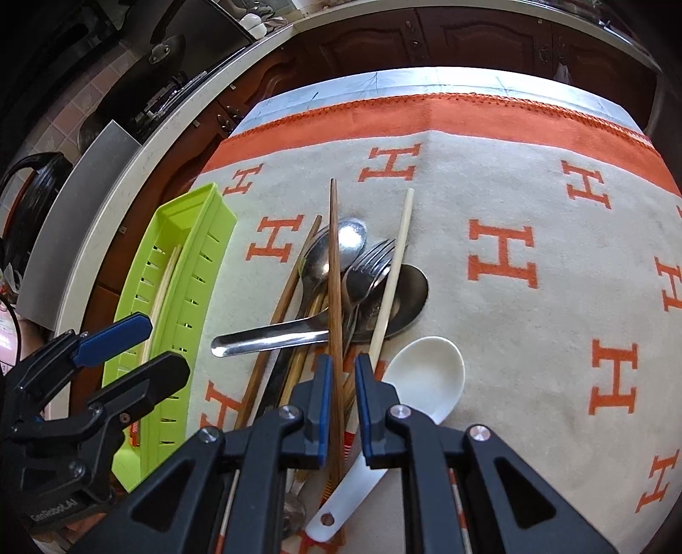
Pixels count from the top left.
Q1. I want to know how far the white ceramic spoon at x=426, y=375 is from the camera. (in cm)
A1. Estimated at 13 centimeters.

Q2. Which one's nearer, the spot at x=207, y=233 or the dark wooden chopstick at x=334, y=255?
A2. The dark wooden chopstick at x=334, y=255 is closer to the camera.

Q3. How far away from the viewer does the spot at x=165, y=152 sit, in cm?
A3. I'd estimate 31 centimeters.

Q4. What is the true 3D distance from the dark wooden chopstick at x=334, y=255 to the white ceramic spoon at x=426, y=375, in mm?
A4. The distance is about 85 millimeters.

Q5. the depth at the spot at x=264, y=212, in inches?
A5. About 9 inches from the camera.

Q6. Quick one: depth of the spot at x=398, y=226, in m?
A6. Somewhere near 0.17 meters.

